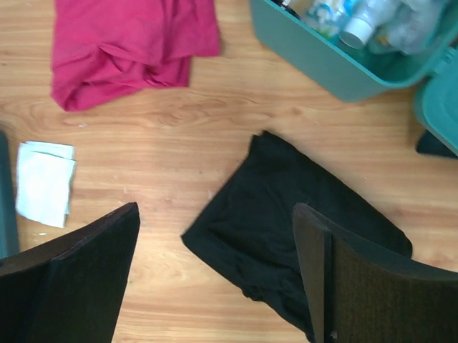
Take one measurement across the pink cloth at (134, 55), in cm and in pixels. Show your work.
Physical size ≈ 18.8 cm
Edge pixels: (52, 55), (217, 55)
Size in the image = 217 − 52 = 165 px
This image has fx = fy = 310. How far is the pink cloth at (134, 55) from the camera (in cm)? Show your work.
Distance = focal length × physical size / size in the image = 310 × 18.8 / 165 = 35.3 cm
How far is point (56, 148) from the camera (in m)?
0.383
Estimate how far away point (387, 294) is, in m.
0.061
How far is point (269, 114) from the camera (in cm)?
35.2
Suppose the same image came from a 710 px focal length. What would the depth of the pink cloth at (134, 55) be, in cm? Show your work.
Distance = focal length × physical size / size in the image = 710 × 18.8 / 165 = 80.9 cm
